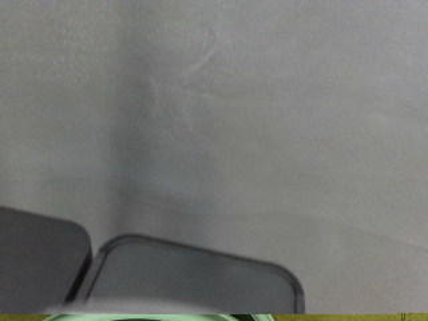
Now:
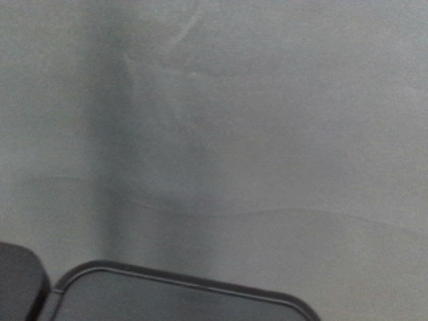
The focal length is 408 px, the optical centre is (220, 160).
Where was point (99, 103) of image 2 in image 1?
[123, 115]
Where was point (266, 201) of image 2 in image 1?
[258, 205]
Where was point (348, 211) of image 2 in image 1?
[327, 217]
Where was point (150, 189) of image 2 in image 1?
[159, 190]
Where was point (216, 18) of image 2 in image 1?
[227, 51]
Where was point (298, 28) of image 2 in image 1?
[293, 63]
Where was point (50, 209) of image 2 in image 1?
[67, 205]
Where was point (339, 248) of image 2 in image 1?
[318, 248]
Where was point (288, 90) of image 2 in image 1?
[281, 112]
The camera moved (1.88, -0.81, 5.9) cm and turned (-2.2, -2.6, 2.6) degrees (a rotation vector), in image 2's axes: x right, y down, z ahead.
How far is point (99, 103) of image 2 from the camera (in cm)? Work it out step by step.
Match in image 1: (123, 115)
Lens distortion: small
With the camera's turn undone = (123, 115) rotated by (2.2, 2.6, -2.6) degrees = (140, 104)
Parallax in x = 140 - 99 = 41 px
Pixels from centre = 140 - 220 = -80 px
Depth = (focal length * move right - pixels from centre * move ahead) / parallax = (408 * 1.88 - (-80) * 5.9) / 41 = (767.04 - (-472)) / 41 = 1239.04 / 41 = 30.2 cm
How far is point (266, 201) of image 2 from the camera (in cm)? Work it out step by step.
Match in image 1: (258, 205)
Lens distortion: small
With the camera's turn undone = (258, 205) rotated by (2.2, 2.6, -2.6) degrees = (278, 187)
Parallax in y = 187 - 201 = -14 px
Pixels from centre = 187 - 160 = 27 px
Depth = (focal length * move down - pixels from centre * move ahead) / parallax = (408 * (-0.81) - 27 * 5.9) / (-14) = (-330.48 - 159.3) / (-14) = -489.78 / (-14) = 35.0 cm
